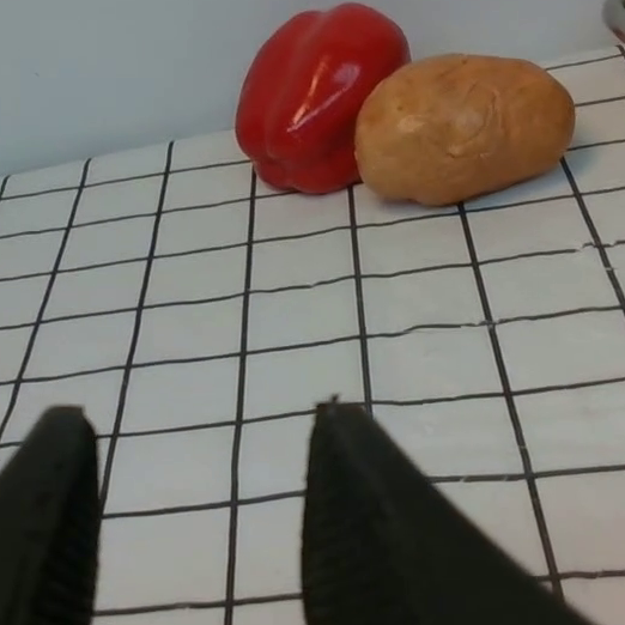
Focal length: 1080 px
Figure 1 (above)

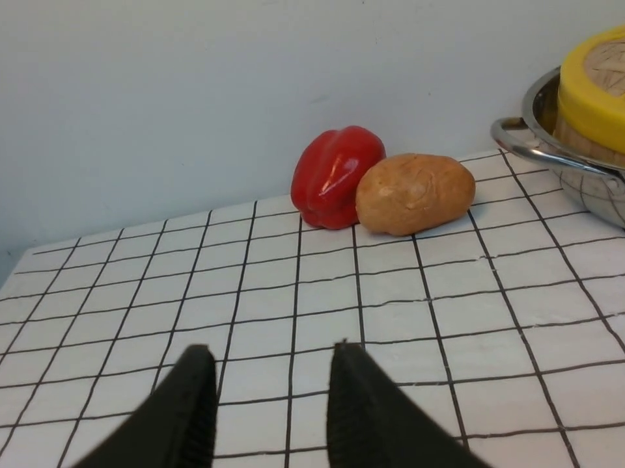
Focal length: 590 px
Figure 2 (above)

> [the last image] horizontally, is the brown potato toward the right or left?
Right.
